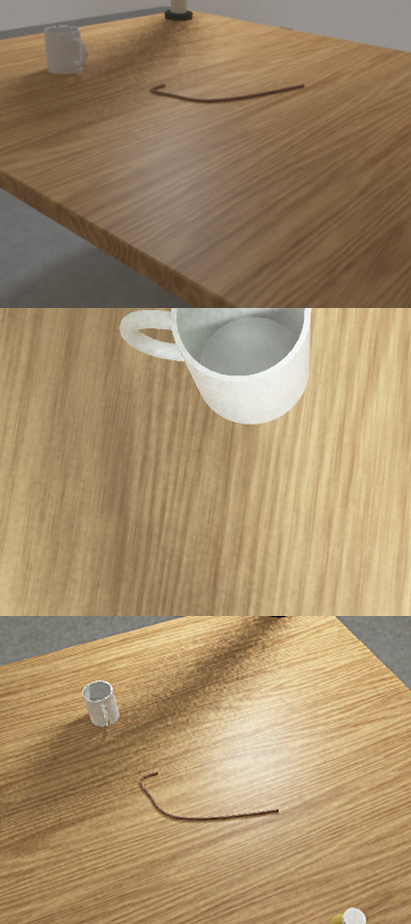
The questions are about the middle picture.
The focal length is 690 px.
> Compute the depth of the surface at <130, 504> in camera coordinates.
43.1cm
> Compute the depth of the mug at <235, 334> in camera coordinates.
44.0cm
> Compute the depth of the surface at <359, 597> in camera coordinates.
40.0cm
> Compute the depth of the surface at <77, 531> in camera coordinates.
43.2cm
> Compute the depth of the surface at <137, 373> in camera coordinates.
44.8cm
